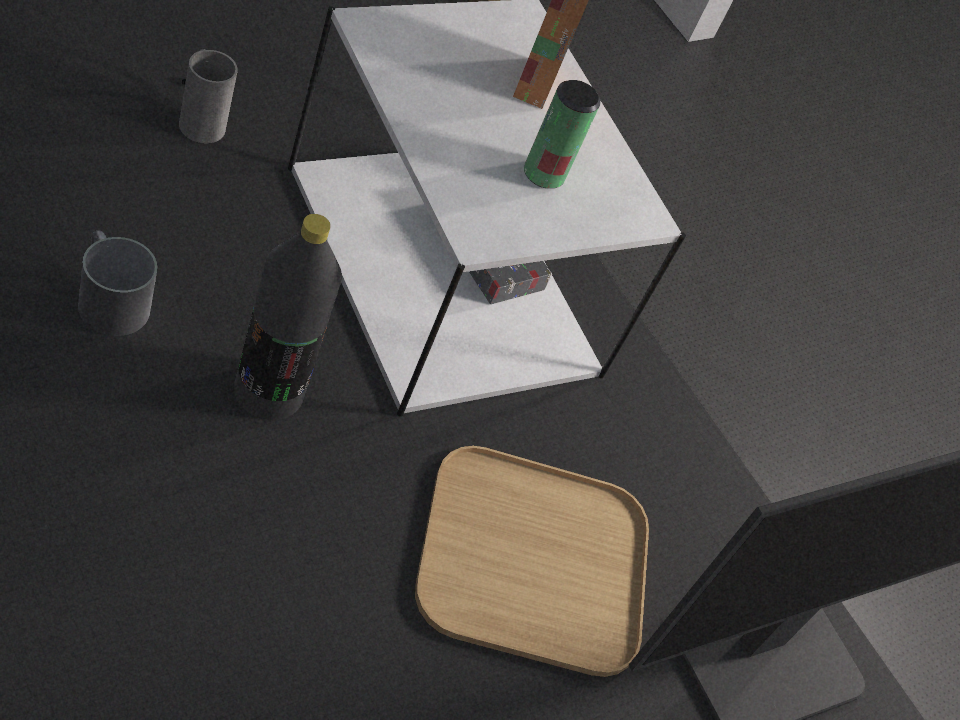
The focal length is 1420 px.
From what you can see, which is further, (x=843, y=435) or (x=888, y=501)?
(x=843, y=435)

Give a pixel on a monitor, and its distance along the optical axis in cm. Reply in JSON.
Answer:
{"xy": [801, 579], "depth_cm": 150.5}

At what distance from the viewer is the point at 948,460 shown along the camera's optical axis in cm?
138.5

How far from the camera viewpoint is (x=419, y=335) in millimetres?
1888

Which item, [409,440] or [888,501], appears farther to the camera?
[409,440]

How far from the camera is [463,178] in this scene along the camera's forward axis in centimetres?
168.4

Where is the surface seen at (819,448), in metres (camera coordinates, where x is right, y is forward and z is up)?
(0.734, 3.071, -0.191)

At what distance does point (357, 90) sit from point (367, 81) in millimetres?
431

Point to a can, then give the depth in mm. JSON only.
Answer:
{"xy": [561, 133], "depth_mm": 1642}

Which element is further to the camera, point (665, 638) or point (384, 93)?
point (384, 93)

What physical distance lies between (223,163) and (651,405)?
2.250 ft

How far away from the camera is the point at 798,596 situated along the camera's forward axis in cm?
155.5

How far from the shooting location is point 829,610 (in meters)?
1.82

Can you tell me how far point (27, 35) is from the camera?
2.04 m

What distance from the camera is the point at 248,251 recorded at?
1908mm

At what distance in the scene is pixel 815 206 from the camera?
3574 millimetres

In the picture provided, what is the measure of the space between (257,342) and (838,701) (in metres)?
0.82

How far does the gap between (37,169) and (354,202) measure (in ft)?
1.41

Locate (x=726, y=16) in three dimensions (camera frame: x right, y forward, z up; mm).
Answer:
(690, 3976, 961)
